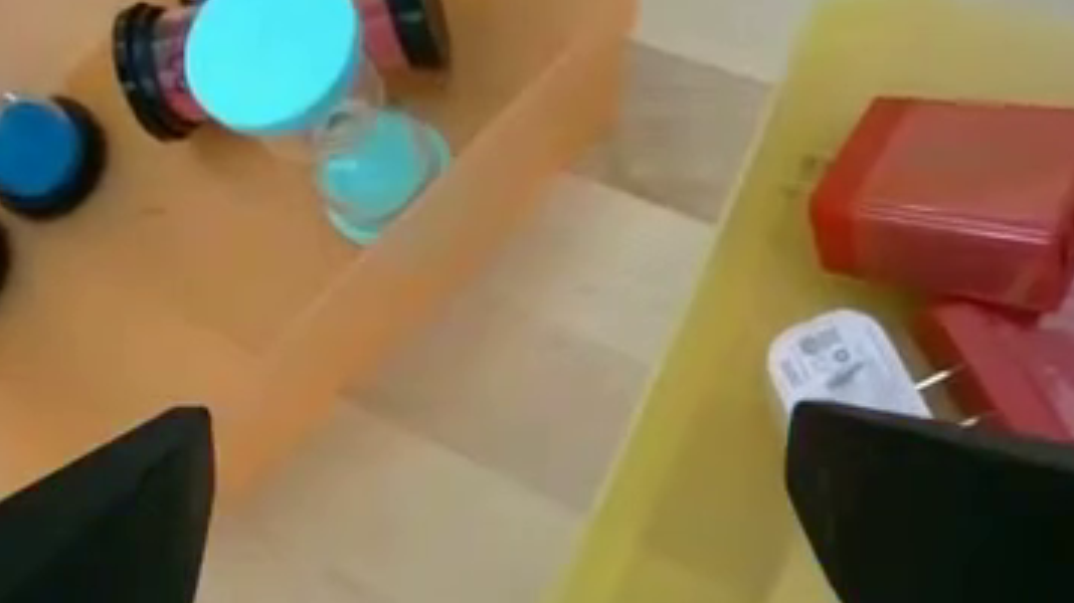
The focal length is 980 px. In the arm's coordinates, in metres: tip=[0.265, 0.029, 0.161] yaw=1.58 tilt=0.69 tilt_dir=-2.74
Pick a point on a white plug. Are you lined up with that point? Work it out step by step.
White plug: at (849, 372)
Spot straight below the gripper: (650, 508)
Gap right in the image ≈ 0.050 m
Gap up in the image ≈ 0.028 m
Image right, in the arm's axes = (cos(yaw), sin(yaw)) = (cos(1.58), sin(1.58)) = (-0.009, 1.000)
Image up, in the arm's axes = (-sin(yaw), cos(yaw)) = (-1.000, -0.009)
Move = gap right × image right + gap up × image up = 0.050 × (-0.009, 1.000) + 0.028 × (-1.000, -0.009) = (-0.028, 0.050) m
Goal = tip + move = (0.265, 0.029) + (-0.028, 0.050) = (0.237, 0.079) m
Distance to move = √((-0.028)² + 0.050²) = 0.057 m
Lined up (within 0.02 m)? 0.057 ≥ 0.02, so no
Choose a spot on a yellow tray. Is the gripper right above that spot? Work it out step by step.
Yellow tray: at (671, 559)
Spot straight below the gripper: (650, 508)
Gap right in the image ≈ 0.005 m
Gap up in the image ≈ -0.014 m
Image right, in the arm's axes = (cos(yaw), sin(yaw)) = (cos(1.58), sin(1.58)) = (-0.009, 1.000)
Image up, in the arm's axes = (-sin(yaw), cos(yaw)) = (-1.000, -0.009)
Move = gap right × image right + gap up × image up = 0.005 × (-0.009, 1.000) + (-0.014) × (-1.000, -0.009) = (0.014, 0.005) m
Goal = tip + move = (0.265, 0.029) + (0.014, 0.005) = (0.279, 0.034) m
Distance to move = √(0.014² + 0.005²) = 0.015 m
Lined up (within 0.02 m)? 0.015 < 0.02, so yes
